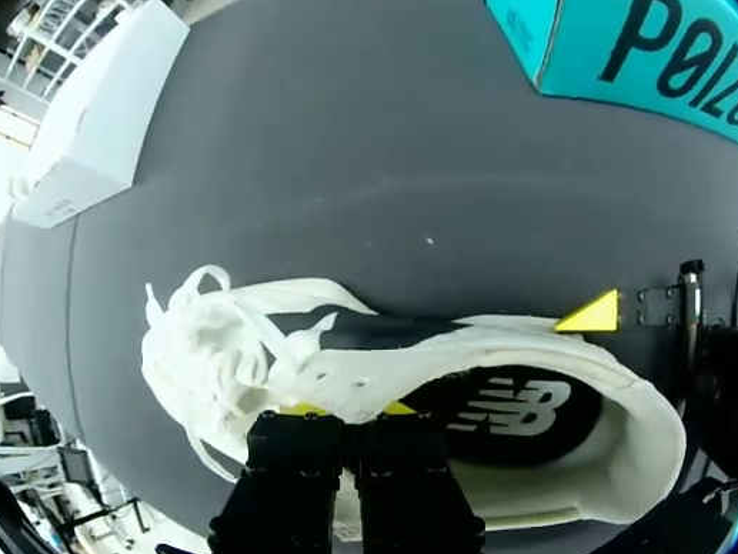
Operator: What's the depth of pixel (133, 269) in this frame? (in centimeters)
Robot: ~23.7 cm
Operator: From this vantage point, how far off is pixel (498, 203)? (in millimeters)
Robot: ~172 mm
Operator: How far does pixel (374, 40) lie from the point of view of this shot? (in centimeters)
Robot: ~20.4 cm
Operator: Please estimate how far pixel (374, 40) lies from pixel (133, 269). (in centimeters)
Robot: ~31.9 cm
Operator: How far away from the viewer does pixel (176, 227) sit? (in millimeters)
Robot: ~226 mm
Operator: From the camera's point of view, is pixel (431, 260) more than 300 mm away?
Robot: no
